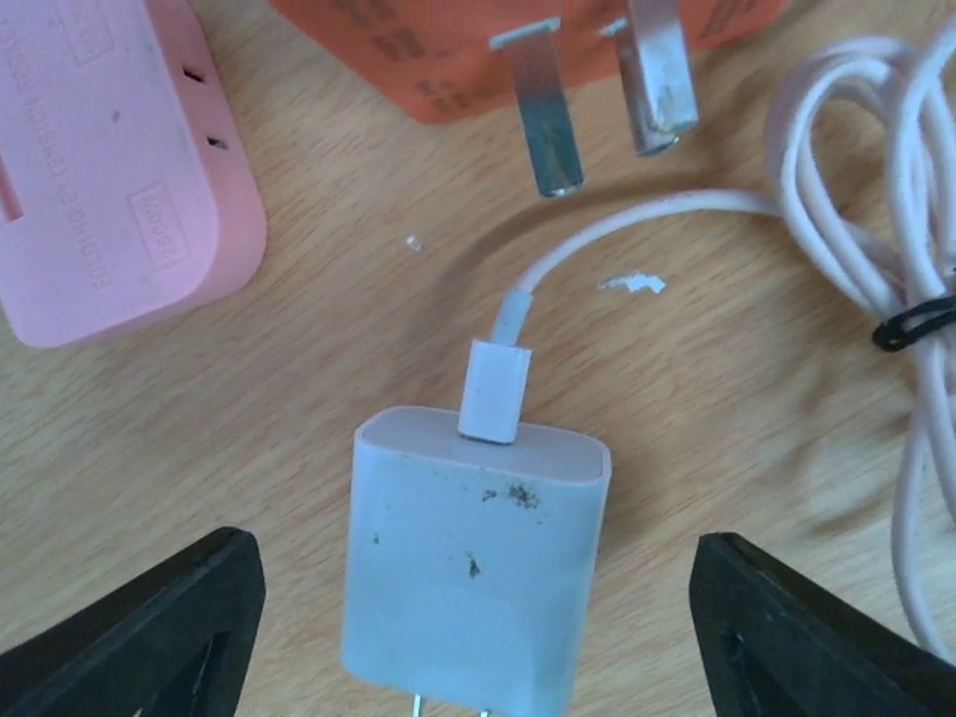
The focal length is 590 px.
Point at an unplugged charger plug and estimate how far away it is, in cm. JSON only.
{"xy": [475, 553], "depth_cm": 9.0}
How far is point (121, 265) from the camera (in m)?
0.110
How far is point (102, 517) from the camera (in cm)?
13.7
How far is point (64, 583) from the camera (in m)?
0.143
